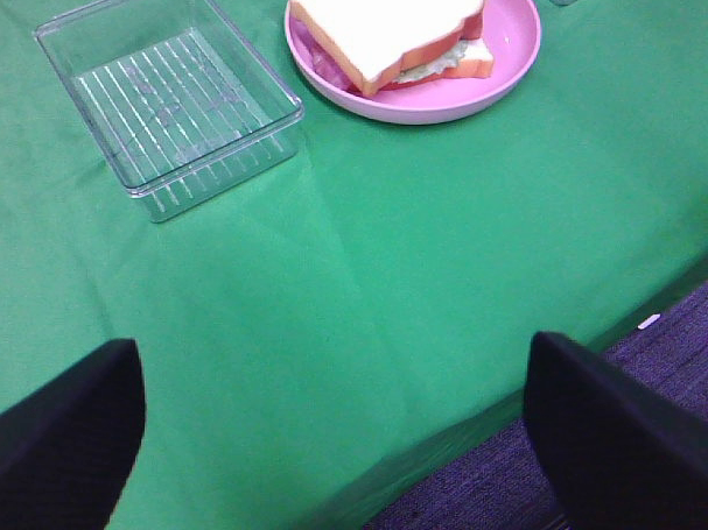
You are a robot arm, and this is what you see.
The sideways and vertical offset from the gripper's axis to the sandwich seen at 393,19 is 0.055 meters right and 0.062 meters up.
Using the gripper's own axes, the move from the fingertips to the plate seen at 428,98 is 0.083 meters right, 0.003 meters up and 0.369 meters forward.
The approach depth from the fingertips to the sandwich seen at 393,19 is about 0.390 meters.
